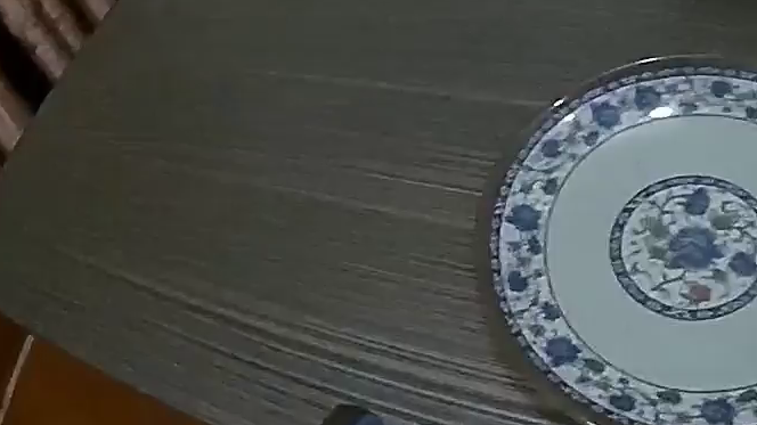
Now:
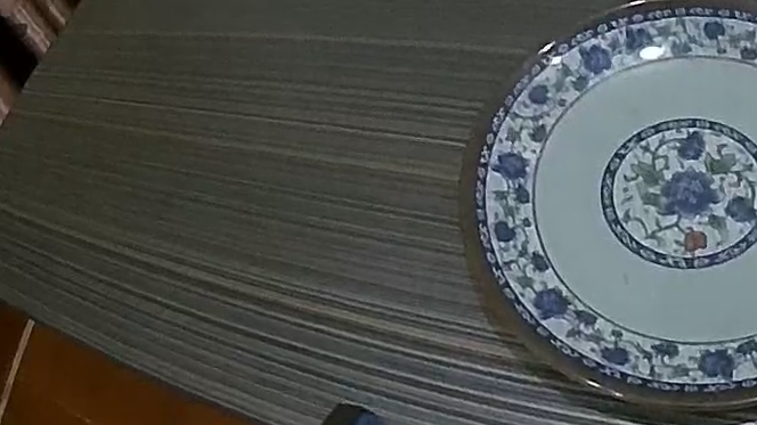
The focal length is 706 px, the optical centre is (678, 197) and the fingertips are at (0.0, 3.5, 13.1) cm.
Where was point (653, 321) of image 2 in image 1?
[658, 370]
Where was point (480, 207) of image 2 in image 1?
[495, 257]
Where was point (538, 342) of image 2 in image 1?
[548, 387]
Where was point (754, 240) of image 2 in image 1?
[755, 294]
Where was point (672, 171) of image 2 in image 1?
[678, 226]
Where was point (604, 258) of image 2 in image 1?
[612, 308]
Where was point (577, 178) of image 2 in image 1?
[587, 231]
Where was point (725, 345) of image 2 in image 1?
[726, 394]
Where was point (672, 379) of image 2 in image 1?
out of view
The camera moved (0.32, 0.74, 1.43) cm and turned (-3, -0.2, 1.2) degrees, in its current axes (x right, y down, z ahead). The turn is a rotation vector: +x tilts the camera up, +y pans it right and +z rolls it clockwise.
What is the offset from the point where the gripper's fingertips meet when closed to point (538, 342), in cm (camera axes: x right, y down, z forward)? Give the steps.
In image 1: (548, 387)
Lens distortion: too large to triangulate
Depth by eye: about 24.6 cm
Right of the camera: about -5.0 cm
Down from the camera: about 5.2 cm
Offset = (right, down, depth) - fingertips = (-5.0, 5.2, 24.6) - (0.0, 3.5, 13.1) = (-5.0, 1.7, 11.5) cm
If I closed now, would that point be between the fingertips? no
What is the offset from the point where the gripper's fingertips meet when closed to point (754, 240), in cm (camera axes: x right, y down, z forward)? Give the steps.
In image 1: (755, 294)
Lens distortion: too large to triangulate
Depth by eye: about 28.2 cm
Right of the camera = (x - centre x) * depth / focal length = (754 - 678) * 28.2 / 706 = 3.0 cm
Down from the camera = (y - centre y) * depth / focal length = (240 - 197) * 28.2 / 706 = 1.7 cm
Offset = (right, down, depth) - fingertips = (3.0, 1.7, 28.2) - (0.0, 3.5, 13.1) = (3.0, -1.8, 15.1) cm
If I closed now, would that point be between the fingertips? no
